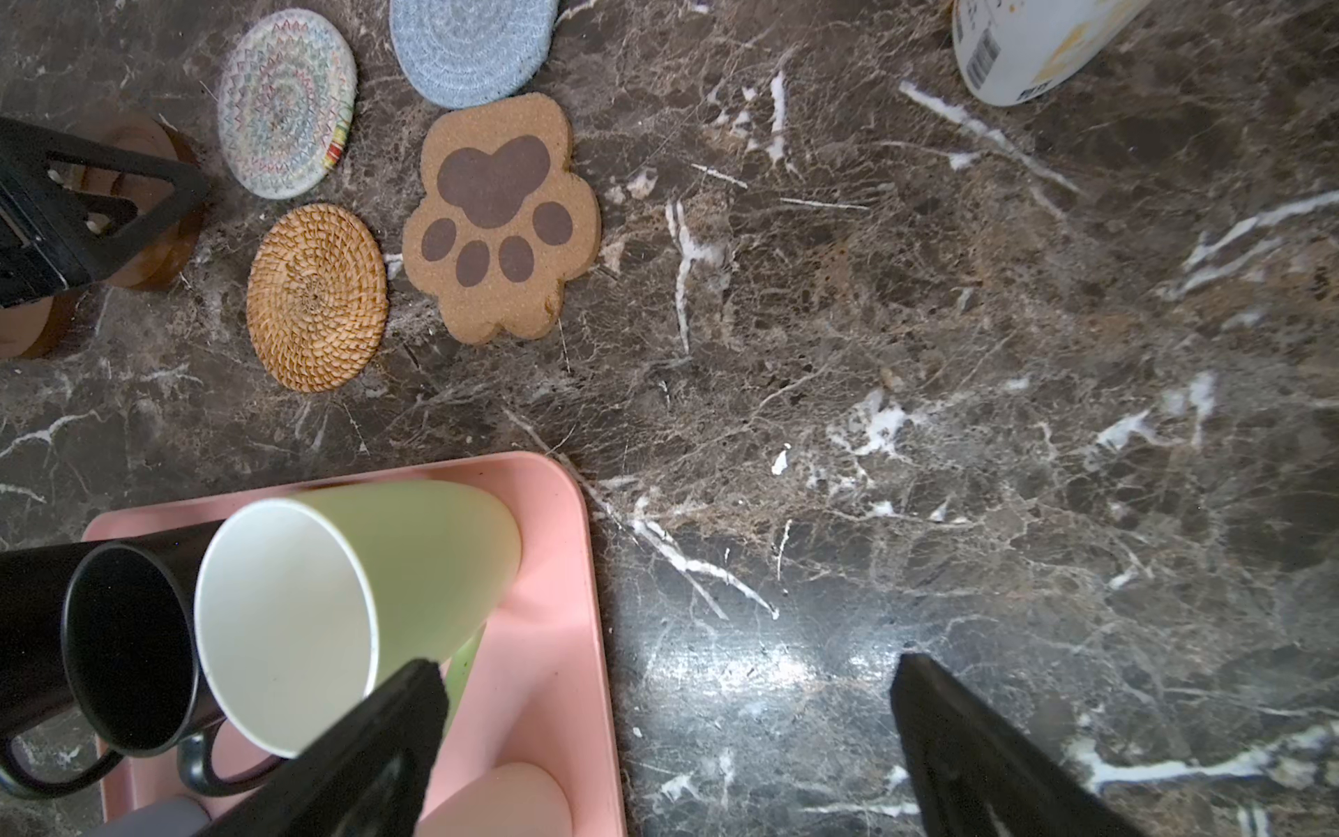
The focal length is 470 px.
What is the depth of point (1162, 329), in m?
0.18
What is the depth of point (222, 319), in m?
0.31
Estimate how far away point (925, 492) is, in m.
0.21
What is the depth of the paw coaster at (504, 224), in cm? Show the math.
Real size ≈ 12.2 cm
Opposite edges: (470, 109), (525, 337)
Apparent size = √((525 − 470)² + (337 − 109)²) = 235 px
Distance = focal length × real size ÷ apparent size = 470 × 12.2 ÷ 235 = 24.4 cm
